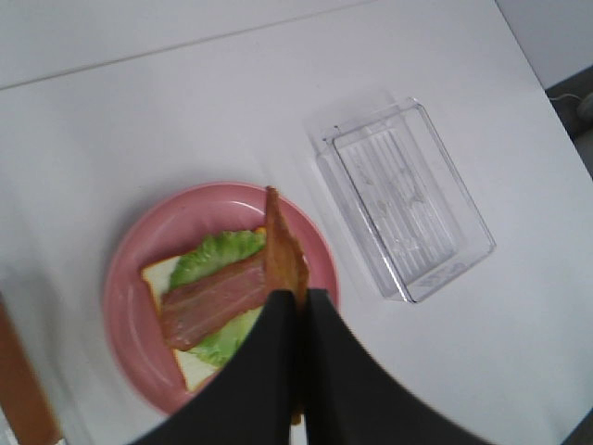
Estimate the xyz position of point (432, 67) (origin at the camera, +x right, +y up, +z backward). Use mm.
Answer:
(181, 178, -607)

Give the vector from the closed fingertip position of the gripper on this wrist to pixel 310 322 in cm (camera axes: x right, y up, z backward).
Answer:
(0.4, 0.6, 2.2)

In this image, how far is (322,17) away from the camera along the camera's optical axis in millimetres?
556

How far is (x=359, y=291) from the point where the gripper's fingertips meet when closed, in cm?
37.3

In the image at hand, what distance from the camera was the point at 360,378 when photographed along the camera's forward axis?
0.08 metres

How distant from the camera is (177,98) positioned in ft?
1.50

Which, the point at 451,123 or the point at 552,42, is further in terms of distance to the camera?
the point at 552,42

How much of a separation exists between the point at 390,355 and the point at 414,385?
40 mm

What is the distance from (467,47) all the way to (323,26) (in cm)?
22.5

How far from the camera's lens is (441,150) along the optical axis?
0.57 m

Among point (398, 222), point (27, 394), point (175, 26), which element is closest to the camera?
point (27, 394)

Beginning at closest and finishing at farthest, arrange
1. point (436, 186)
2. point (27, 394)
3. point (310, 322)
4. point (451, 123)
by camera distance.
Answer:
1. point (310, 322)
2. point (27, 394)
3. point (436, 186)
4. point (451, 123)

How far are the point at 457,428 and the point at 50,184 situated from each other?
40.5 centimetres

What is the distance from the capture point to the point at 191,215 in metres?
0.42

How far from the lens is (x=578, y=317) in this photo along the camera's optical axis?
597 mm

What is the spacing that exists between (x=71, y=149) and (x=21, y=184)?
0.160 ft

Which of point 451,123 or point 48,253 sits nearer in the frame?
point 48,253

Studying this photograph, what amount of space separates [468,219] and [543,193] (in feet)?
0.48

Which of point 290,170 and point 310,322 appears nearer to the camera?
point 310,322

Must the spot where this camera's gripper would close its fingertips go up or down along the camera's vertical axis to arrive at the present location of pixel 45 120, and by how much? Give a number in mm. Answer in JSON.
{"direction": "up", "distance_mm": 104}

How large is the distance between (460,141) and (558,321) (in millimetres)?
257

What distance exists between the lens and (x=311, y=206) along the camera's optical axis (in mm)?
485

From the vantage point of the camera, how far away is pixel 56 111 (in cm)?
41.0

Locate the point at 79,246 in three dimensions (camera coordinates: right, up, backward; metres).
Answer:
(-0.181, -0.037, -0.388)

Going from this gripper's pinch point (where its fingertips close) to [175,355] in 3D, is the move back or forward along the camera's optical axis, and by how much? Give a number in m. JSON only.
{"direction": "forward", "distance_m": 0.253}

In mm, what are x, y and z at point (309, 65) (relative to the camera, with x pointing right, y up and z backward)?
(16, 158, -530)

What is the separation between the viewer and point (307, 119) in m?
0.51
